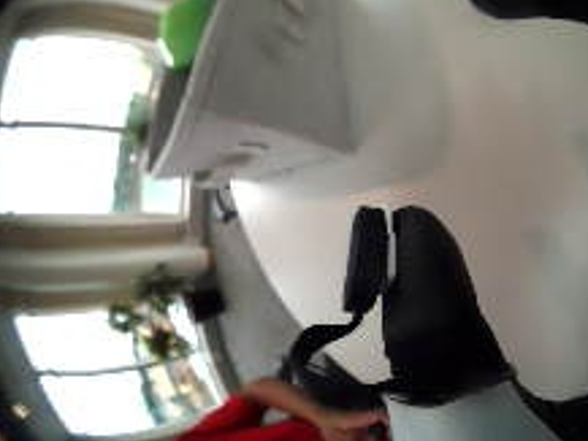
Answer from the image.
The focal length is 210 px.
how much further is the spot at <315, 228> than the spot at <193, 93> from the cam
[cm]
14.0
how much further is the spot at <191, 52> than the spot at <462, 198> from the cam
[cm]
6.9
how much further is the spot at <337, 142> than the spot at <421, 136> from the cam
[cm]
3.1
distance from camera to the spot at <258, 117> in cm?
11.5
